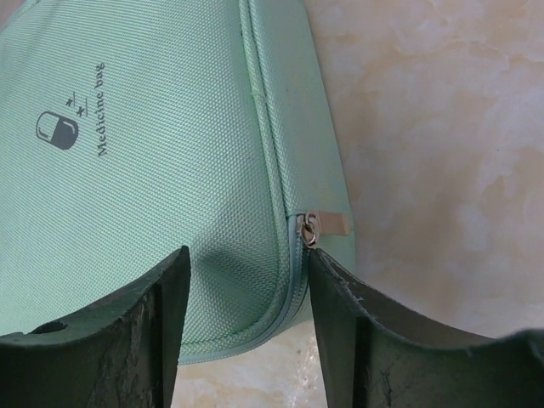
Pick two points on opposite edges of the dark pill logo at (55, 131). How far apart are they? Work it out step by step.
Real size ≈ 1.7 cm
Edges: (50, 143), (63, 116)
Size in pixels = √((63 - 50)² + (143 - 116)²) = 30 px
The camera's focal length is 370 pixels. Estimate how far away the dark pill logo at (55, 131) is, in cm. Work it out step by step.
Depth = focal length × real size / size in pixels = 370 × 1.7 / 30 = 21.0 cm
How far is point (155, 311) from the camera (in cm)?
9.6
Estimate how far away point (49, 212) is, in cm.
20.0
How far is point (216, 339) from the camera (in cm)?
15.1
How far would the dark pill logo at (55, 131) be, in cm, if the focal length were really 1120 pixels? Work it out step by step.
Depth = focal length × real size / size in pixels = 1120 × 1.7 / 30 = 63.5 cm
